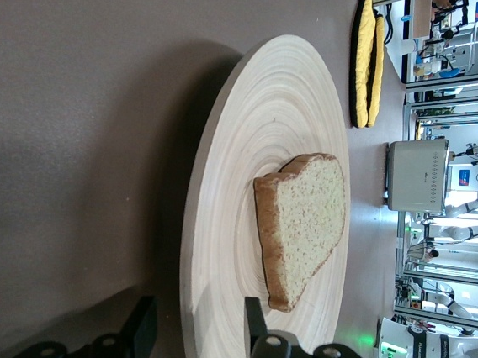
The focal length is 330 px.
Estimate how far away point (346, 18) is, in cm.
54.0
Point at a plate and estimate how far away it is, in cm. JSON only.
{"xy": [276, 112], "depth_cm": 25.0}
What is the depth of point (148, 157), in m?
0.17
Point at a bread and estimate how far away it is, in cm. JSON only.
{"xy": [300, 200], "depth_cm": 27.5}
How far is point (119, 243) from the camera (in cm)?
15.9
